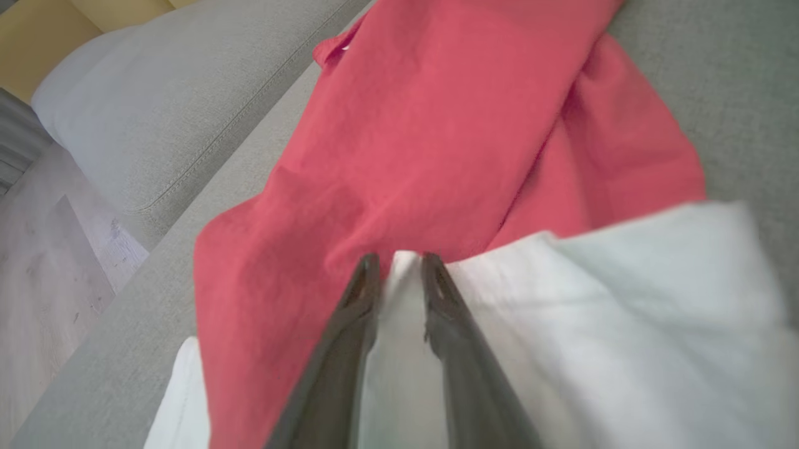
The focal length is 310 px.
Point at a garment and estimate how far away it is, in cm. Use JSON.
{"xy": [487, 133], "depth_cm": 10.8}
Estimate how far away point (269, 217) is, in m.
0.108
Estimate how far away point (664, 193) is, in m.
0.090
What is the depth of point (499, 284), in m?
0.093
